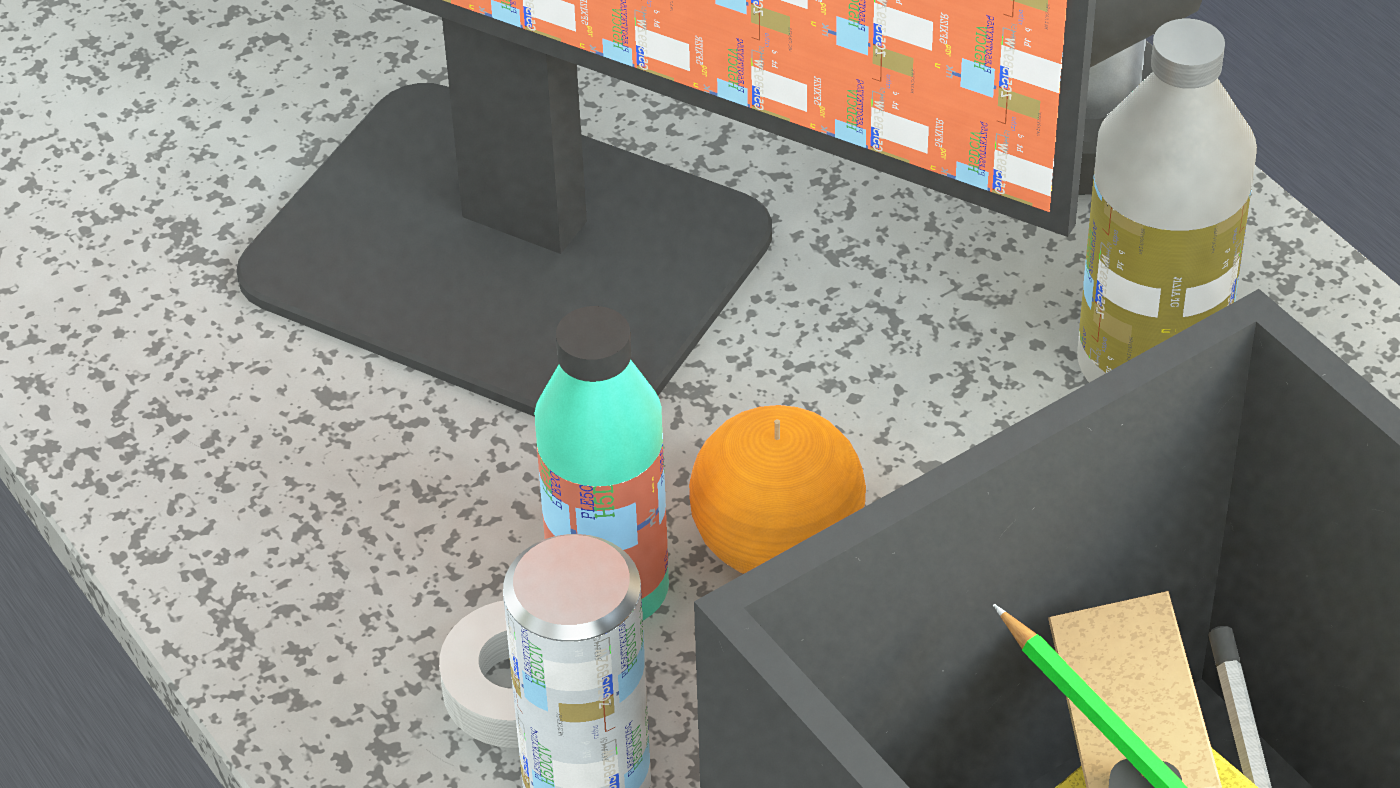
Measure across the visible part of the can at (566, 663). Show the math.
Physical span ≈ 5.3 cm
Opposite edges: (510, 666), (644, 659)
Span in pixels = √((644 − 510)² + (666 − 659)²) = 134 px
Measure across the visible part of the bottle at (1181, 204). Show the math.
Physical span ≈ 6.7 cm
Opposite edges: (1092, 195), (1247, 211)
Span in pixels = √((1247 − 1092)² + (211 − 195)²) = 156 px
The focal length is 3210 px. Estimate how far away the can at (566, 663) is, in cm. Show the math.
Distance from the camera = focal length × physical span ÷ span in pixels = 3210 × 5.3 ÷ 134 = 127.0 cm
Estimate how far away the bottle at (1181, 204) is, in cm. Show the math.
Distance from the camera = focal length × physical span ÷ span in pixels = 3210 × 6.7 ÷ 156 = 137.9 cm
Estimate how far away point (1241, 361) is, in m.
1.214
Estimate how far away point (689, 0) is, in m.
1.357
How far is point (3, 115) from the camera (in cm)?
162.4
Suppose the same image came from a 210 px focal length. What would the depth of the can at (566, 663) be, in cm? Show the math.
Distance from the camera = focal length × physical span ÷ span in pixels = 210 × 5.3 ÷ 134 = 8.3 cm
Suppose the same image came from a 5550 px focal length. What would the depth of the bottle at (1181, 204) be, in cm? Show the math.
Distance from the camera = focal length × physical span ÷ span in pixels = 5550 × 6.7 ÷ 156 = 238.4 cm
